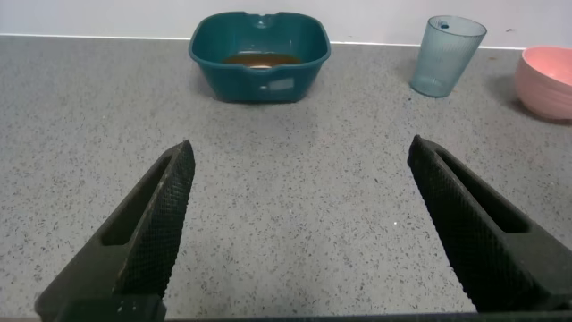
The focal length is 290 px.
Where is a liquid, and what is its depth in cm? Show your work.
Location: (256, 61)
Edge pixels: (223, 61), (300, 61)
Apparent span = 300 − 223 = 77 px
Actual span ≈ 14.4 cm
Depth = focal length × actual span / apparent span = 290 × 14.4 / 77 = 54.2 cm
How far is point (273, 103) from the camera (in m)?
0.465
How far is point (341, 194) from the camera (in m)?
0.338
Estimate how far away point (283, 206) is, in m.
0.324
